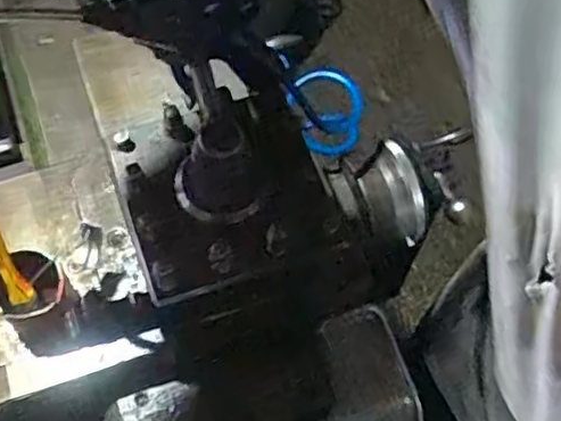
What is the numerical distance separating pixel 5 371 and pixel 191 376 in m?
0.164

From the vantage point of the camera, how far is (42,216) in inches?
26.37

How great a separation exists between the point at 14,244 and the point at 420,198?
0.403 m

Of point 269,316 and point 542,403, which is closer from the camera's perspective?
point 542,403

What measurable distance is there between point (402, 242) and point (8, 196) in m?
0.388

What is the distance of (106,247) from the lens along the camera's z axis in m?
0.637

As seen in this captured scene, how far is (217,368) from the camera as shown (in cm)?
67.1

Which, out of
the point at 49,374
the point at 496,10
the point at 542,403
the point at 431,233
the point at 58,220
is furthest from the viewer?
the point at 431,233

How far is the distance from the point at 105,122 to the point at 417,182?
0.321 metres

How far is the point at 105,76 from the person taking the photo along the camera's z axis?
25.67 inches

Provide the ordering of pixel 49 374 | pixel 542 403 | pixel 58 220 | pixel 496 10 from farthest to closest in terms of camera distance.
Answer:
1. pixel 58 220
2. pixel 49 374
3. pixel 542 403
4. pixel 496 10

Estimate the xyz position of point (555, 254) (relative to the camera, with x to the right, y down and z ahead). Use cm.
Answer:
(13.5, 2.2, 35.9)

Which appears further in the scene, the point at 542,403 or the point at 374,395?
the point at 374,395

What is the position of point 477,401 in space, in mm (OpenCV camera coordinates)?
(189, 183, 696)

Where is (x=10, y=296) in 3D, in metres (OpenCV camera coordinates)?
(-0.222, 0.071, 0.583)

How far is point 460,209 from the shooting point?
2.465 ft

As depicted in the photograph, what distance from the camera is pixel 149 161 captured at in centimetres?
51.6

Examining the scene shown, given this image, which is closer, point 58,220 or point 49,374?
point 49,374

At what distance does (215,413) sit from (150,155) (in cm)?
27.0

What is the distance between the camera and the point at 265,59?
540mm

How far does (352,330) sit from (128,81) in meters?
0.319

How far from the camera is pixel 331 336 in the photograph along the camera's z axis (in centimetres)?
70.2

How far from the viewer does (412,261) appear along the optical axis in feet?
2.400
